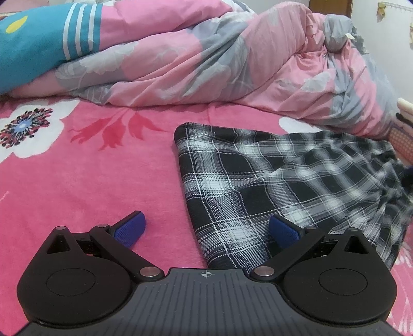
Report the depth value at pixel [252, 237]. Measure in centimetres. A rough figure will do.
Roughly 14 centimetres
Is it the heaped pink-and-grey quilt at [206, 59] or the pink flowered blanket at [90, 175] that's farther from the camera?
The heaped pink-and-grey quilt
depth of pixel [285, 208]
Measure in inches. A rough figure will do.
Roughly 7 inches
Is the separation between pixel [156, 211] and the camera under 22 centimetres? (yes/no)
Yes
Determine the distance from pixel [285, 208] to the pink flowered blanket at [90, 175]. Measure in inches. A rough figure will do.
Roughly 8 inches
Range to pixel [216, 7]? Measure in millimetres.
Roughly 378 millimetres
